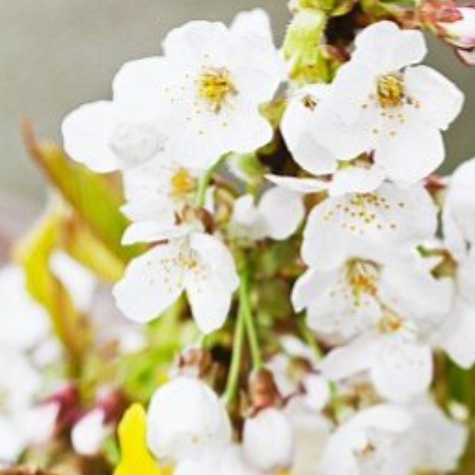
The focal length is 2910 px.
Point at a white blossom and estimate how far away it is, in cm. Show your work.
Position in the image: (185, 99)
Endpoints: (73, 155), (280, 54)
Size in pixels = sqrt((280 - 73)**2 + (155 - 54)**2) = 230 px
Physical size ~ 3.7 cm
Depth = focal length * physical size / size in pixels = 2910 * 3.7 / 230 = 46.8 cm
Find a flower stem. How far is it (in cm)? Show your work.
Position in the image: (237, 345)
Endpoints: (228, 408), (244, 271)
Size in pixels = sqrt((244 - 228)**2 + (408 - 271)**2) = 138 px
Physical size ~ 2.4 cm
Depth = focal length * physical size / size in pixels = 2910 * 2.4 / 138 = 50.6 cm
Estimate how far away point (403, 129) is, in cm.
46.8
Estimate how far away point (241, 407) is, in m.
0.498
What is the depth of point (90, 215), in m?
0.570
